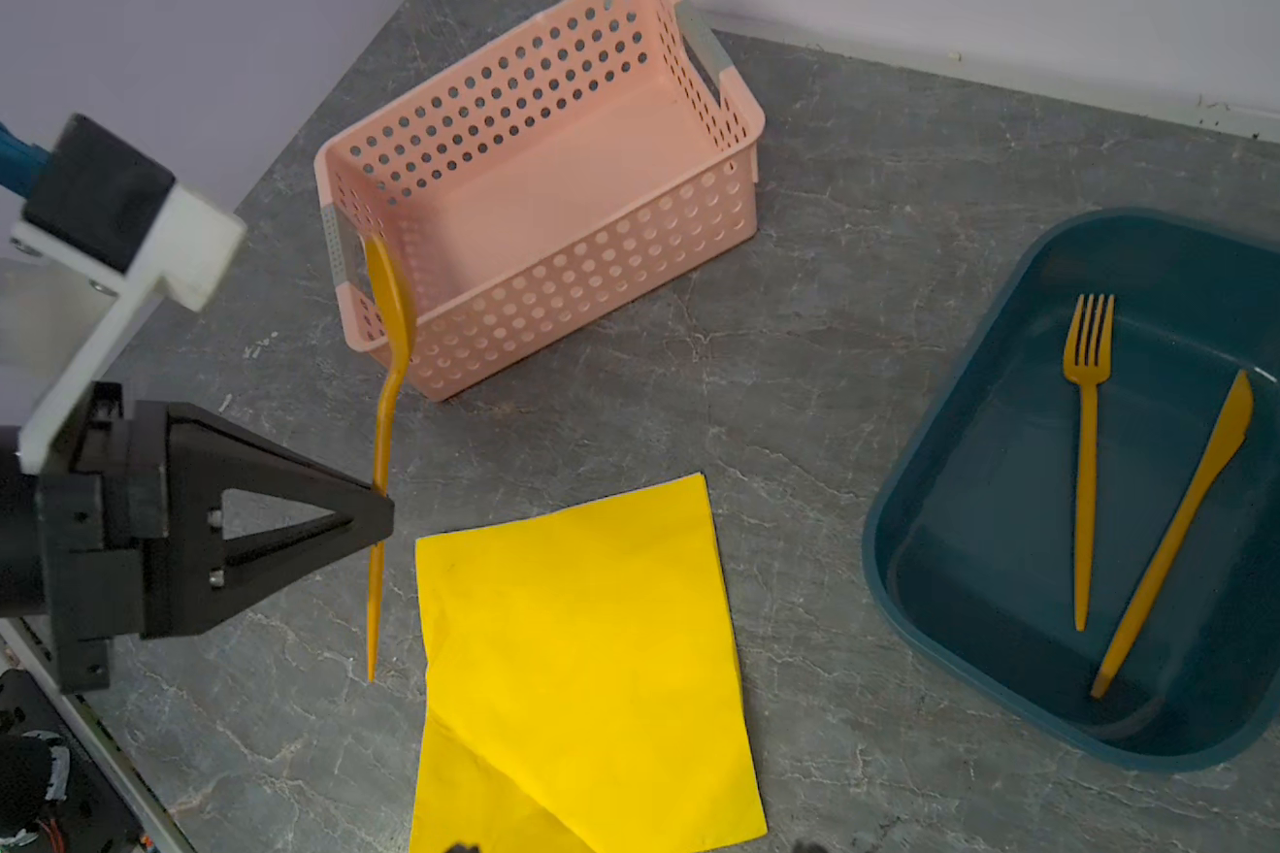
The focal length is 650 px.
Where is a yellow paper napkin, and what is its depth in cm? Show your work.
Pixel: (575, 677)
Opposite edges: (427, 710), (737, 658)
Size in the image = √((737 − 427)² + (710 − 658)²) = 314 px
Physical size ≈ 19.7 cm
Depth = focal length × physical size ÷ size in the image = 650 × 19.7 ÷ 314 = 40.8 cm
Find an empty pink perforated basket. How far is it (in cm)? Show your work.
Pixel: (575, 282)
Opposite edges: (335, 289), (740, 76)
Size in the image = √((740 − 335)² + (289 − 76)²) = 458 px
Physical size ≈ 29.9 cm
Depth = focal length × physical size ÷ size in the image = 650 × 29.9 ÷ 458 = 42.4 cm
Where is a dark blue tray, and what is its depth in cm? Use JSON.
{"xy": [982, 514], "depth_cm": 36.2}
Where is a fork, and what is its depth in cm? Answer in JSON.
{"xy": [1088, 453], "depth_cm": 35.1}
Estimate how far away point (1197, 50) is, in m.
0.406
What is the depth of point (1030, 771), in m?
0.319
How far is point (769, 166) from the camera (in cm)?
49.1
